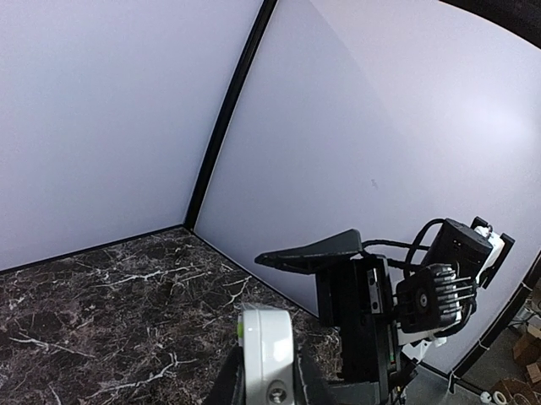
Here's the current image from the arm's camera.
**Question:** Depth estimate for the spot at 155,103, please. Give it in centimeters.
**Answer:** 67 centimeters

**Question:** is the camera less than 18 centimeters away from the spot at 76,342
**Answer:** Nope

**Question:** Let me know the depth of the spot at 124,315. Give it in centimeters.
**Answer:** 52 centimeters

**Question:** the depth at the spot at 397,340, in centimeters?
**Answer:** 20 centimeters

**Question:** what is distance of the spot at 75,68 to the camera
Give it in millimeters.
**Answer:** 446 millimeters

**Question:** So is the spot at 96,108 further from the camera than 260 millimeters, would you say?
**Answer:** Yep

